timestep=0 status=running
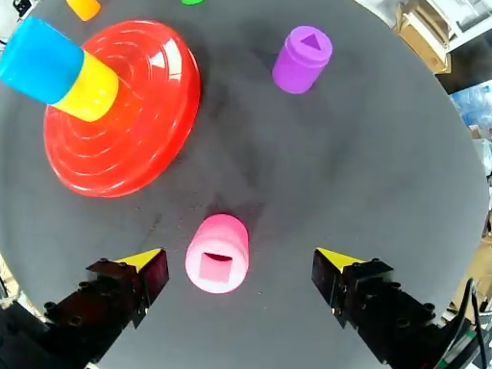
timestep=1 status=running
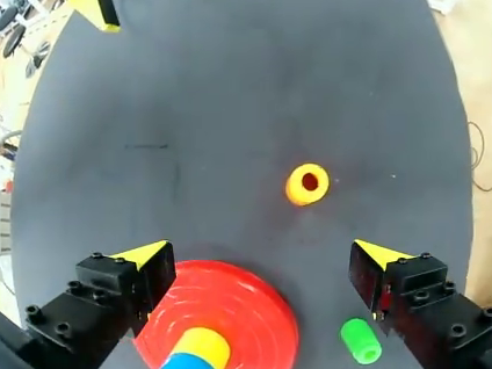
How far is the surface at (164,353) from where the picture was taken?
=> Its depth is about 7.7 in.
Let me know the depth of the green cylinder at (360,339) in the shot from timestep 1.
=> 6.6 in from the camera.
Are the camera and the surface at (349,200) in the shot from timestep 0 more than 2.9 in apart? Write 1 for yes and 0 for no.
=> 1
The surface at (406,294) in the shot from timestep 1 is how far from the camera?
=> Depth: 2.4 in.
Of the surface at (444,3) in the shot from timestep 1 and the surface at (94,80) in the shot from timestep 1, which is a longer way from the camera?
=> That's the surface at (444,3) in the shot from timestep 1.
